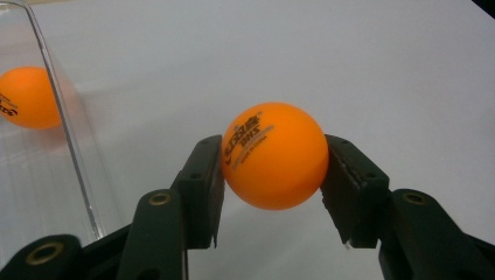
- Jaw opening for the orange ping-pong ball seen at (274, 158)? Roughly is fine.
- 4 cm.
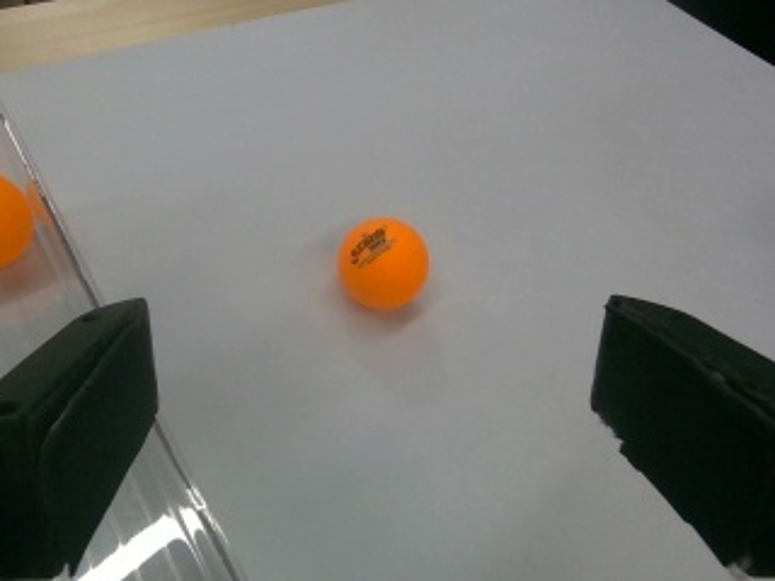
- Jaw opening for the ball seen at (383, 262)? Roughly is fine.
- 4 cm.
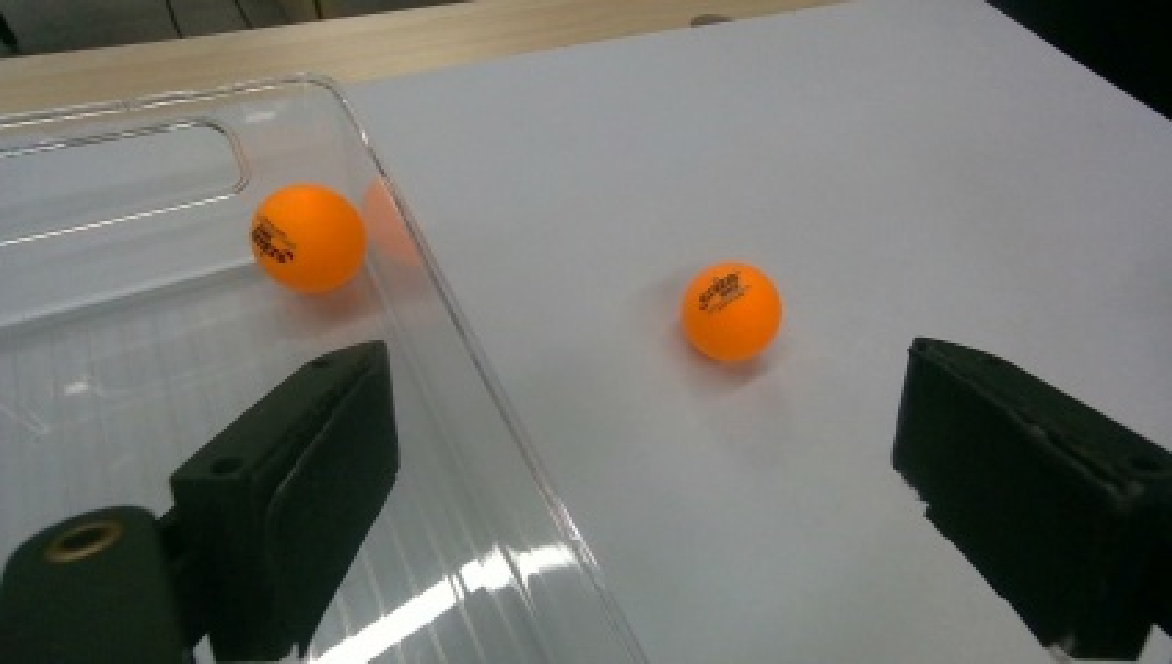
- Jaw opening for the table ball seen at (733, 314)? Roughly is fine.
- 4 cm.
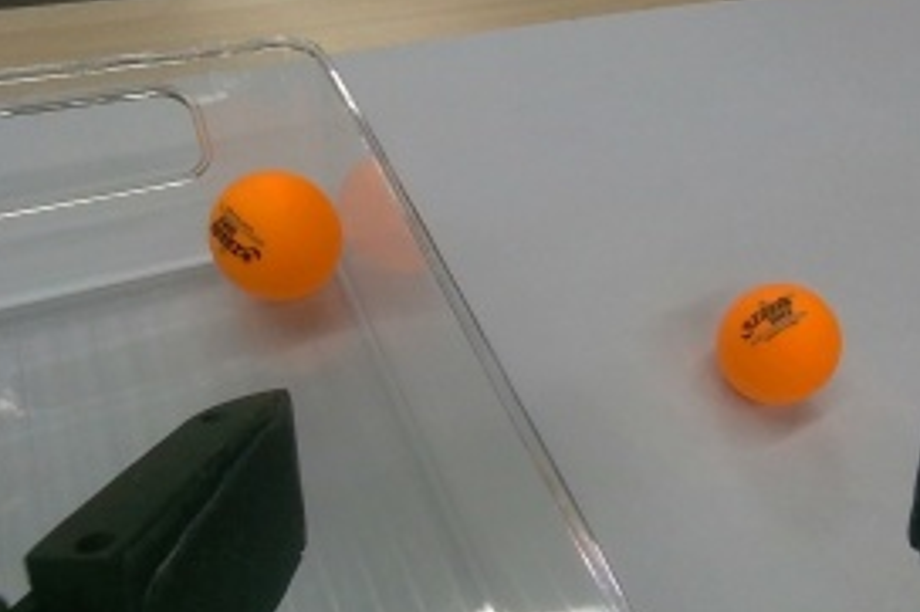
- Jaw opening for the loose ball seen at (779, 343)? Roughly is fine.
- 4 cm.
